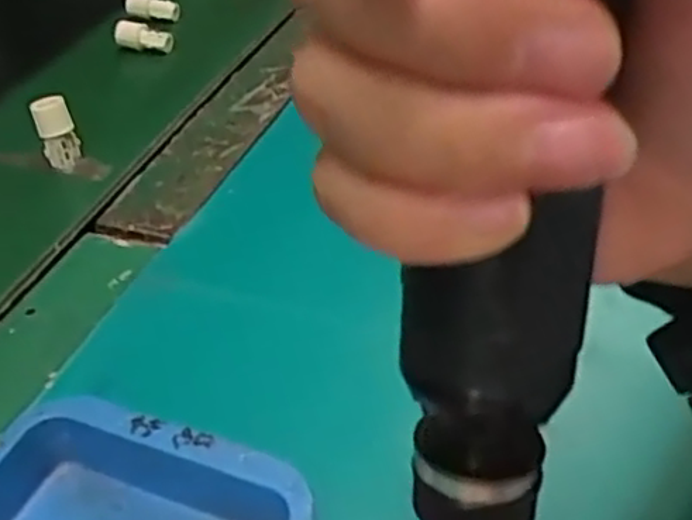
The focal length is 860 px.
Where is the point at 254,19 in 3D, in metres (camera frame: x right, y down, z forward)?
(-0.075, -0.197, 0.690)

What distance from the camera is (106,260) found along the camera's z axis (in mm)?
422

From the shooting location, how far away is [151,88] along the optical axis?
24.71 inches

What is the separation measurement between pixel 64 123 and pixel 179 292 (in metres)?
0.157

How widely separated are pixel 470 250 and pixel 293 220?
301 millimetres

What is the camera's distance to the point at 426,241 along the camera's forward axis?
13.3 centimetres

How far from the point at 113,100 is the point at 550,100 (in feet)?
1.804

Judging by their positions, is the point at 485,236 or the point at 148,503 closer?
the point at 485,236

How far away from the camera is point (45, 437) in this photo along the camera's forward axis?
0.316m

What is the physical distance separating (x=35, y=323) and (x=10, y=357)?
2.3cm

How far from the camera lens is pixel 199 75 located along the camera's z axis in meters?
0.650

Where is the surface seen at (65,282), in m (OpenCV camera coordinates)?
(-0.135, 0.011, 0.412)

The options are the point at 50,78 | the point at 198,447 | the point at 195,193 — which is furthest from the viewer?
the point at 50,78

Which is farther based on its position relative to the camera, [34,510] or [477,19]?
[34,510]

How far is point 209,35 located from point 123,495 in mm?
440

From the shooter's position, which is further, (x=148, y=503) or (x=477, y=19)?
(x=148, y=503)

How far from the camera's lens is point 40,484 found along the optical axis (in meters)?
0.317

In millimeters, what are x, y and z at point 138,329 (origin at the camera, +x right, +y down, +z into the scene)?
(-94, 31, 388)

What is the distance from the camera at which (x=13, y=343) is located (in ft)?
1.253

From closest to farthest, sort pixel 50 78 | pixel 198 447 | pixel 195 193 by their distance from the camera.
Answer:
1. pixel 198 447
2. pixel 195 193
3. pixel 50 78

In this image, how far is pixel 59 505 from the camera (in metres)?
0.316

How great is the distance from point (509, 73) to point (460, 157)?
0.014 meters

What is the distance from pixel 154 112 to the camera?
2.087ft
